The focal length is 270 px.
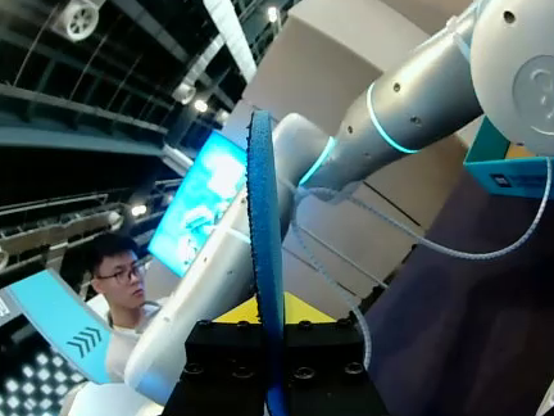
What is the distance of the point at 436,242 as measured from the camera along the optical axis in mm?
767

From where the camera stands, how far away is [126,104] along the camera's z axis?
6.279 meters

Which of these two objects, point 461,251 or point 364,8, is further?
point 364,8

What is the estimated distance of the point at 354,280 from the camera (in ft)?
6.947

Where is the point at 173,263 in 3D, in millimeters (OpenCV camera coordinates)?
(-760, 418, 1868)

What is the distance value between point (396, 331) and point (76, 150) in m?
7.351

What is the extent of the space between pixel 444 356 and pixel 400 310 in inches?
10.81

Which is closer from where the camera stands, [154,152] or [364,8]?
[364,8]

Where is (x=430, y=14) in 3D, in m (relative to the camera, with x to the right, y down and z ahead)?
(1.205, -1.485, 1.449)

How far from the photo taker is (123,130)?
22.503 feet

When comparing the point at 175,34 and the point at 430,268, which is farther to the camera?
the point at 175,34

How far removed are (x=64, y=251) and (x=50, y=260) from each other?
1.932 ft

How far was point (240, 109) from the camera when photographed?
6.104ft

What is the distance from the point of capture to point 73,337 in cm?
166.1

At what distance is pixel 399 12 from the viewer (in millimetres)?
1554

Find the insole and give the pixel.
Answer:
(260, 200)

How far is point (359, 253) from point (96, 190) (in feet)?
25.246

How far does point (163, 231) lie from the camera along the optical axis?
1823mm
